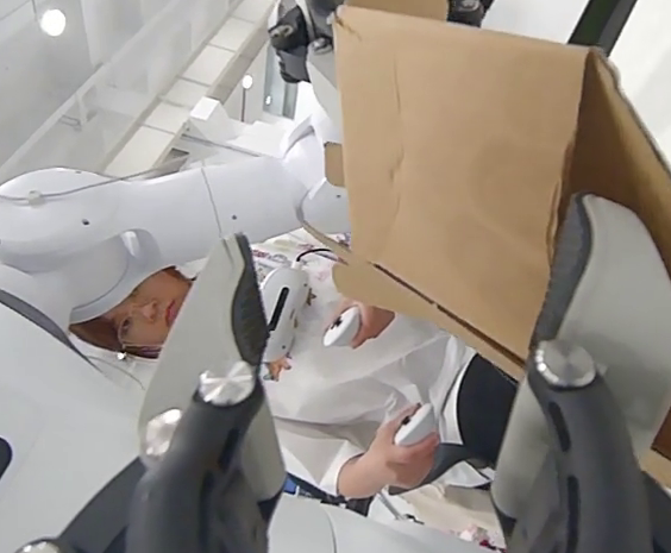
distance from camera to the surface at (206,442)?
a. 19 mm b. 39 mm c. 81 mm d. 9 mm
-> c.
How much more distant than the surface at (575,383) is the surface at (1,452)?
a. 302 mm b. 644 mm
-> a.
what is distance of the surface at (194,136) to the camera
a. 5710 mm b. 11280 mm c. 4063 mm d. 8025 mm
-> a.
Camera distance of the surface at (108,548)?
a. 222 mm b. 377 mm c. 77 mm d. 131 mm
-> c.
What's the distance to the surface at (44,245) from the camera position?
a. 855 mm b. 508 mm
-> b.
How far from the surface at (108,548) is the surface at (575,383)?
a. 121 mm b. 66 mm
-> b.
